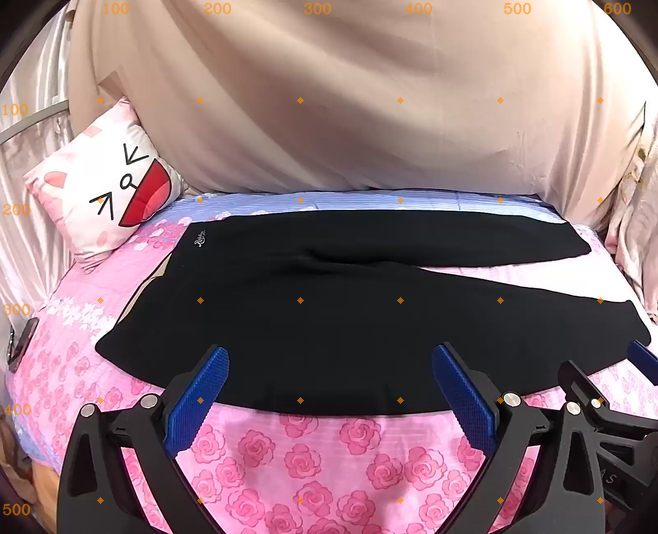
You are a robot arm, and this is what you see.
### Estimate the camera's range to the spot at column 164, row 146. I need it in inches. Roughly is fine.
about 19 inches

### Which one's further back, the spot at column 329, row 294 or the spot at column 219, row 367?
the spot at column 329, row 294

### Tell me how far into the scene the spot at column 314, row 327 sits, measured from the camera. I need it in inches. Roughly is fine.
about 10 inches

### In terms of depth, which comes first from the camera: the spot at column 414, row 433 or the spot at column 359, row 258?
the spot at column 414, row 433

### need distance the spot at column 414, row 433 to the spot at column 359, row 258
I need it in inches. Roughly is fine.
about 9 inches

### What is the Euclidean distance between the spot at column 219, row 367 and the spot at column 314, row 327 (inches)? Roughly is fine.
about 7 inches

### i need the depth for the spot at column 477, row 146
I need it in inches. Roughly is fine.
about 15 inches

